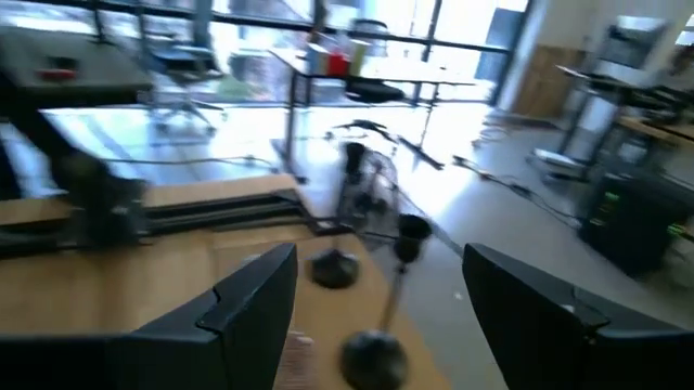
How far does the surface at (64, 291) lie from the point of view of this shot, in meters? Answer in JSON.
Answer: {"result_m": 0.521}
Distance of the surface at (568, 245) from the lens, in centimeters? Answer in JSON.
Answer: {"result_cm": 258.3}
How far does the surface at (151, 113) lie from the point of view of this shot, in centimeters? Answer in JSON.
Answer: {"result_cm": 325.4}
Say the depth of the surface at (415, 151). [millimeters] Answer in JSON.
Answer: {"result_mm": 3620}
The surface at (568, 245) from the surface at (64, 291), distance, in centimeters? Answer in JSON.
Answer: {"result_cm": 289.8}
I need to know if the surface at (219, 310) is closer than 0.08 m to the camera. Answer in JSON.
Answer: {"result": true}
